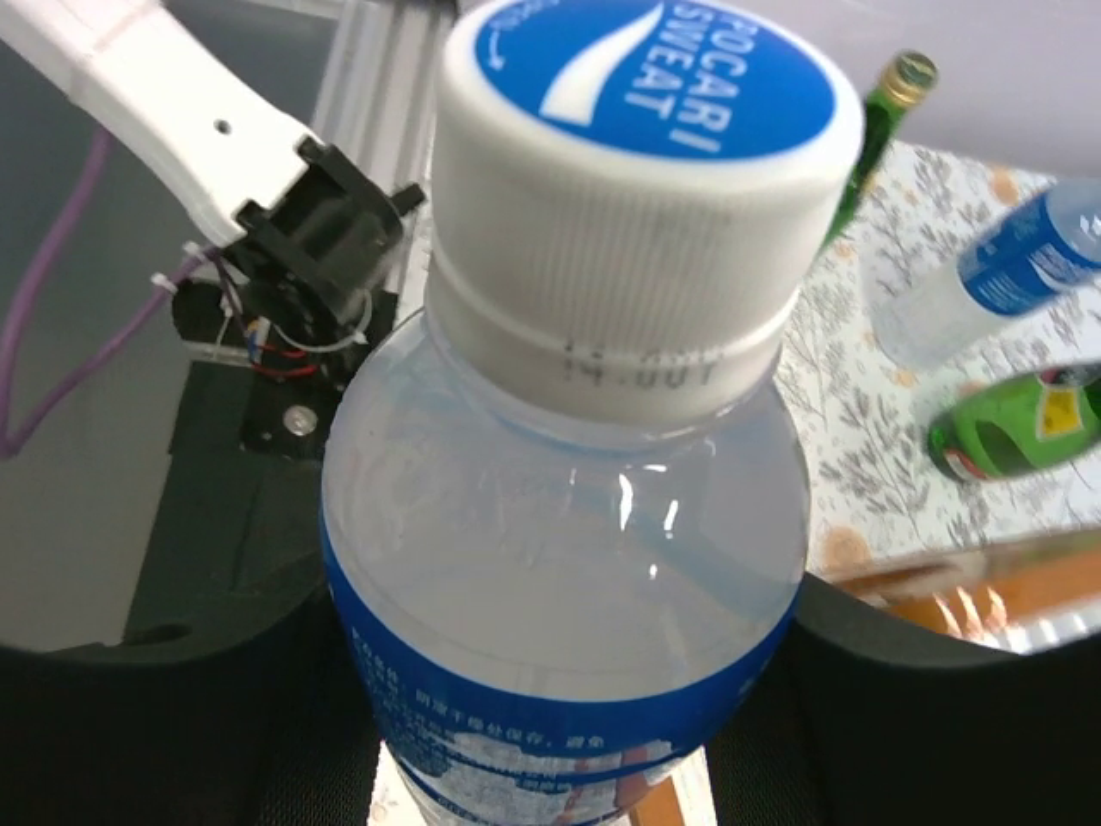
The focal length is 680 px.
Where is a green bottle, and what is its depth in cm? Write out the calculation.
Position in the image: (1029, 422)
Edge pixels: (1007, 381), (1030, 472)
Size in pixels = √((1030 - 1007)² + (472 - 381)²) = 94 px
Actual size ≈ 6.2 cm
Depth = focal length × actual size / size in pixels = 680 × 6.2 / 94 = 44.9 cm
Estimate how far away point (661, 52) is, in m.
0.052
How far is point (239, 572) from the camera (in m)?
0.410
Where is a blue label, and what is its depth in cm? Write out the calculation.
Position in the image: (697, 81)
Edge pixels: (484, 73), (830, 85)
Size in pixels = √((830 - 484)² + (85 - 73)²) = 346 px
Actual size ≈ 2.6 cm
Depth = focal length × actual size / size in pixels = 680 × 2.6 / 346 = 5.1 cm
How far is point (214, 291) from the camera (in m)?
0.460
